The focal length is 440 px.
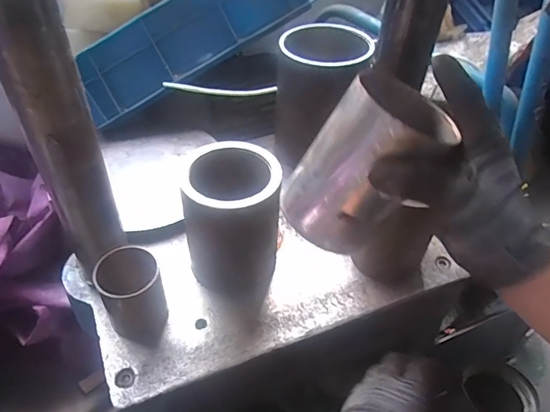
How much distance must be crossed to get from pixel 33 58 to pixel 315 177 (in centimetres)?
25.0

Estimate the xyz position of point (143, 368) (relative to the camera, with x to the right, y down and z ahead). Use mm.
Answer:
(-144, 178, 469)

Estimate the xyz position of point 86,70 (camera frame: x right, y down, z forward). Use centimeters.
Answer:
(-29.5, -21.3, 67.8)

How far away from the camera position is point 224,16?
28.09 inches

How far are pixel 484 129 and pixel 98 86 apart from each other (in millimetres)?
571

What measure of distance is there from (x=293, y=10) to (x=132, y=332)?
562 millimetres

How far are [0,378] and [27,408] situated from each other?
0.079 meters

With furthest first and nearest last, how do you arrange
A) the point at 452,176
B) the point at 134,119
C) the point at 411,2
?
the point at 134,119 > the point at 411,2 > the point at 452,176

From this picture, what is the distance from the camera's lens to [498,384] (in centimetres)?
79.0

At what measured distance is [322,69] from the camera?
2.029 feet

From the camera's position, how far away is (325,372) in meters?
0.806

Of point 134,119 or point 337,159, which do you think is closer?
point 337,159

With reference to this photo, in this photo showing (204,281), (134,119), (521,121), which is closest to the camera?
(204,281)

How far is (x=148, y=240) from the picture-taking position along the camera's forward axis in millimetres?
592

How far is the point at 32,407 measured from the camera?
2.661ft

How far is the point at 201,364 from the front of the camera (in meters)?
0.479

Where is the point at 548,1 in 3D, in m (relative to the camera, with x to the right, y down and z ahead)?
(0.305, -0.230, 0.538)

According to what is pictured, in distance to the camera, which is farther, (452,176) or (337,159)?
(337,159)

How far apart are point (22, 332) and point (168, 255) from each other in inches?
17.72

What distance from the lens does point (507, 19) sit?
60.5 centimetres

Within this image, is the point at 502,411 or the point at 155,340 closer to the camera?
the point at 155,340

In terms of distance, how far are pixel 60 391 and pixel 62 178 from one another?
1.988ft

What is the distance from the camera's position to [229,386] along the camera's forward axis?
78.3 centimetres
